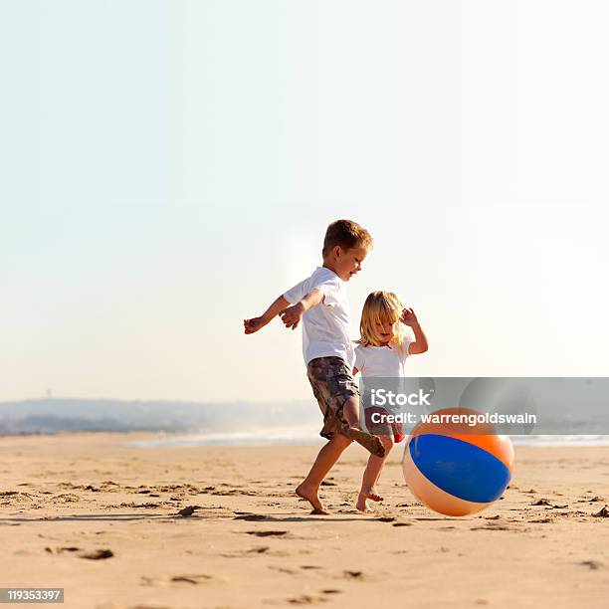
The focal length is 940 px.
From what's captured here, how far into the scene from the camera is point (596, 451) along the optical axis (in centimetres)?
1581

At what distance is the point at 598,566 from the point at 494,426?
1894 mm

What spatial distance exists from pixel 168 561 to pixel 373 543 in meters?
1.10

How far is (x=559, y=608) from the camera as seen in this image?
3.50 metres

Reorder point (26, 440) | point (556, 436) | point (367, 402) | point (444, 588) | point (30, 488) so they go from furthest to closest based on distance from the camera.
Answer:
point (26, 440), point (556, 436), point (30, 488), point (367, 402), point (444, 588)

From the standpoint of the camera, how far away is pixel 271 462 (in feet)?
47.5

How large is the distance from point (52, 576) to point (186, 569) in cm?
58

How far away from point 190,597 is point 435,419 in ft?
9.16

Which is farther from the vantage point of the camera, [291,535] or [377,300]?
[377,300]

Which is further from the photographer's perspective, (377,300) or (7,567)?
(377,300)

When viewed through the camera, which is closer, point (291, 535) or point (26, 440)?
point (291, 535)

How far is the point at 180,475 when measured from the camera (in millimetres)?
11438

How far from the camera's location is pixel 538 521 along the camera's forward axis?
5777mm

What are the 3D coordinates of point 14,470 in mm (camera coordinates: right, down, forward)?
(-3867, 2209, 12516)

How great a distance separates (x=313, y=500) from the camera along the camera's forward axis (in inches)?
249

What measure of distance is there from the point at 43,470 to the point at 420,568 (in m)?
9.40

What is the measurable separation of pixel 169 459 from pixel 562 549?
12.5 metres

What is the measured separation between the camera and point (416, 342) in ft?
23.6

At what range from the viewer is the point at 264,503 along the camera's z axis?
7.29 metres

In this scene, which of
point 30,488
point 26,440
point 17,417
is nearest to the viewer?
point 30,488

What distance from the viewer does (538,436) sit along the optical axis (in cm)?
2181

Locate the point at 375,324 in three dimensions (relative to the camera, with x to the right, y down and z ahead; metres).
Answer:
(0.54, 0.15, 7.09)

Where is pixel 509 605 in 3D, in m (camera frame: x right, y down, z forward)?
(0.78, 1.14, 3.55)
